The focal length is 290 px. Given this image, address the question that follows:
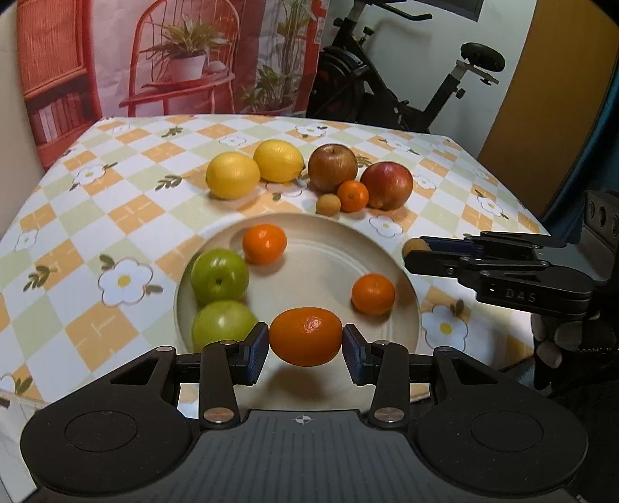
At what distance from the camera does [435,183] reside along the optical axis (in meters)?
0.45

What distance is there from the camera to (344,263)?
0.28 m

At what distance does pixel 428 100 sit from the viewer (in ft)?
4.14

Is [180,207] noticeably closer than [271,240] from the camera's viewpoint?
No

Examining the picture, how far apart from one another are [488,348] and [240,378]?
0.26 metres

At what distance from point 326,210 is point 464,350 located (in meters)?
0.21

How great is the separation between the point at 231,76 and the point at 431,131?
3.535 ft

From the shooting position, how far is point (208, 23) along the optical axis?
663 mm

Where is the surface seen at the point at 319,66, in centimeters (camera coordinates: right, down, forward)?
(8.0, -100.4, 124.5)

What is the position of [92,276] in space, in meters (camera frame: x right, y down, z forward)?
(-0.204, 0.014, 0.225)

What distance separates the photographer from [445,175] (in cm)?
47.7

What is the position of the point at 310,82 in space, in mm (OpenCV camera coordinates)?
(29, -884, 1236)

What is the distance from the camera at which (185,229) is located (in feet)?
0.94

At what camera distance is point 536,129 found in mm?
625

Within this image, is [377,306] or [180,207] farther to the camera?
[180,207]

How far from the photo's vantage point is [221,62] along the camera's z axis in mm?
820

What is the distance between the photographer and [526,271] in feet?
0.49

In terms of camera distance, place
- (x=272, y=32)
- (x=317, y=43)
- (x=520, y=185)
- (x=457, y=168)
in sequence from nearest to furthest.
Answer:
(x=457, y=168), (x=520, y=185), (x=272, y=32), (x=317, y=43)

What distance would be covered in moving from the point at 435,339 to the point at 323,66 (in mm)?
1460

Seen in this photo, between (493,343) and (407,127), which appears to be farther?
(407,127)

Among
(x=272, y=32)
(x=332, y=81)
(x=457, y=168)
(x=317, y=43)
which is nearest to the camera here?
(x=457, y=168)

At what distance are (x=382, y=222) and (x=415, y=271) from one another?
0.14 m

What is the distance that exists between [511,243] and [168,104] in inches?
38.56
